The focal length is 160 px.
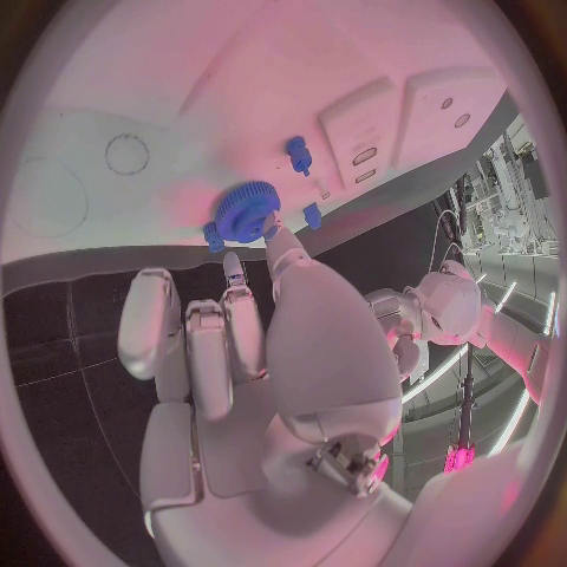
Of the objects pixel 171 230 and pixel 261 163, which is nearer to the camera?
pixel 261 163

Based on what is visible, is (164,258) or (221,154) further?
(164,258)

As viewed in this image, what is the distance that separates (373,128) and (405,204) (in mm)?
419

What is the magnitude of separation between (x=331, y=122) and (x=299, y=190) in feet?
0.269

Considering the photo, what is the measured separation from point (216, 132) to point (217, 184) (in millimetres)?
42

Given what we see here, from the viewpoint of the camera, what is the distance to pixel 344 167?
124 millimetres

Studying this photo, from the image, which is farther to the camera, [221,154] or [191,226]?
[191,226]

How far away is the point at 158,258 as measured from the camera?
163mm

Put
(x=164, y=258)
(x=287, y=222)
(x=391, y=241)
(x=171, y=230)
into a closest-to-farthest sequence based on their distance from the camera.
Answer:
(x=171, y=230)
(x=164, y=258)
(x=287, y=222)
(x=391, y=241)

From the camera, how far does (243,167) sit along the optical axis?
3.95 inches

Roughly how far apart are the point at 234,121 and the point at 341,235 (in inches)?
19.12

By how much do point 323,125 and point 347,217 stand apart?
0.265 meters

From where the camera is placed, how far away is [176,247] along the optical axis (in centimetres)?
16.1

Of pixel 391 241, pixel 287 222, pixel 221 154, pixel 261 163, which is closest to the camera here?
pixel 221 154

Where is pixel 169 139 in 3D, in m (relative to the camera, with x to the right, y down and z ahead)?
(-0.054, -0.057, 0.056)

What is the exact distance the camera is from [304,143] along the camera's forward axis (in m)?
0.093

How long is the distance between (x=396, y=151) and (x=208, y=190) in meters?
0.183

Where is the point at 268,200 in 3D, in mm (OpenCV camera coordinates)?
(-8, -55, 125)

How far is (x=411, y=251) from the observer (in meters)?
0.558

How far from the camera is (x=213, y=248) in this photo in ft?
0.502

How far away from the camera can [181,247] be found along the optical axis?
0.167 meters

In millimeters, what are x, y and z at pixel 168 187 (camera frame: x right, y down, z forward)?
(-72, -51, 83)

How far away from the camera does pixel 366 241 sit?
62.7cm
